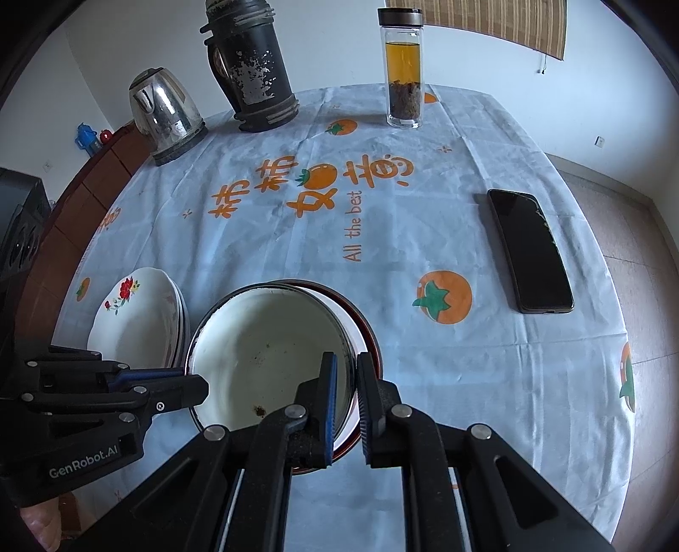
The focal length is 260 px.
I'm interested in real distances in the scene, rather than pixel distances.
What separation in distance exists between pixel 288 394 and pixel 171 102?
0.65 meters

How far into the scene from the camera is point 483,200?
27.4 cm

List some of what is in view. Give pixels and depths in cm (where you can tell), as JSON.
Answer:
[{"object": "white bowl", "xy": [272, 353], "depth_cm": 17.6}, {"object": "black thermos", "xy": [255, 68]}, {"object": "steel kettle", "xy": [166, 115], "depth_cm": 39.0}, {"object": "black phone", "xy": [531, 251], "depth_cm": 22.6}, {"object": "white printed tablecloth", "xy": [382, 238], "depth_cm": 26.4}, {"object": "glass tea bottle", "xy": [403, 72]}]

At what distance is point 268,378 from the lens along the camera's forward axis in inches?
6.72

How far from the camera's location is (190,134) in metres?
0.46

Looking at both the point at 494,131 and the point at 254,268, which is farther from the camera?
the point at 494,131

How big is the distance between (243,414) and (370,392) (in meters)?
0.11

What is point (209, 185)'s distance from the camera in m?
0.37

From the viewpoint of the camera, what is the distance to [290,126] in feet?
1.40

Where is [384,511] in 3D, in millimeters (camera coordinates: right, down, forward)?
(33, 171, 147)

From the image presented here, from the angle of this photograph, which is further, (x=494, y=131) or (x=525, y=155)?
(x=494, y=131)

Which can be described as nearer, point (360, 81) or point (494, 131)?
point (494, 131)

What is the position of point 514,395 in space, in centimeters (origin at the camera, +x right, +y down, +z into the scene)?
(14.7, 8.8, 17.4)

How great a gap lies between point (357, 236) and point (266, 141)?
303mm

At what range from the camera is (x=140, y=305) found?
0.24m

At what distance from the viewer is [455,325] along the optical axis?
0.21 m

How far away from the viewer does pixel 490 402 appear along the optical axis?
0.18m

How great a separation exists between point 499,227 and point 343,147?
256 mm
